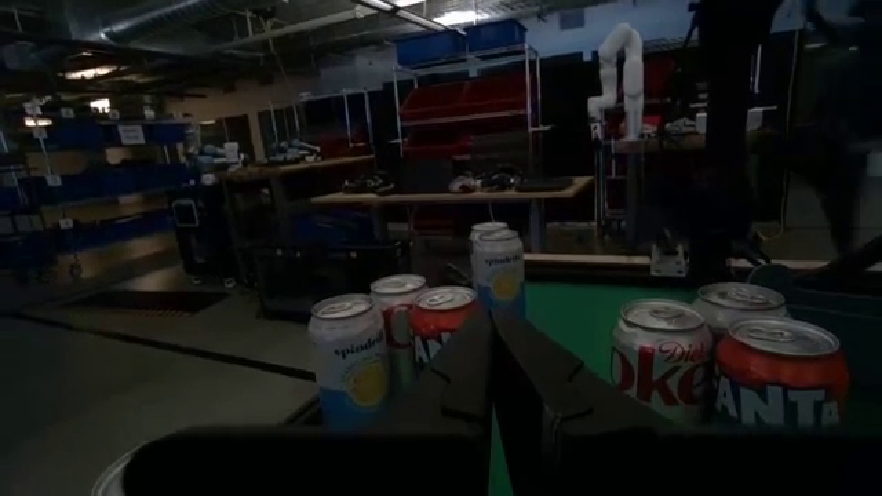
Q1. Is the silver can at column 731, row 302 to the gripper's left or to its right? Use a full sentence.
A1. The lateral correction needed for the silver can at column 731, row 302 is to the right.

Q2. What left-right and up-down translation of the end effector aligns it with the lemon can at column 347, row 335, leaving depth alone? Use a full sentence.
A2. In its own frame, the gripper should go toward the lemon can at column 347, row 335 by 0.09 m left and 0.13 m down.

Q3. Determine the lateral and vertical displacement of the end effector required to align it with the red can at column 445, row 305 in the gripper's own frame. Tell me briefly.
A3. Shift 0.01 m left and 0.11 m down.

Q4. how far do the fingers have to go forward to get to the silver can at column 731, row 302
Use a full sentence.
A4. In the gripper's forward direction, the gap from the tips to the silver can at column 731, row 302 measures 0.19 m.

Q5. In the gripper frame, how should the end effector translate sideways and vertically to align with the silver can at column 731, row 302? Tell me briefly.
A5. Go 0.19 m right and 0.09 m down.

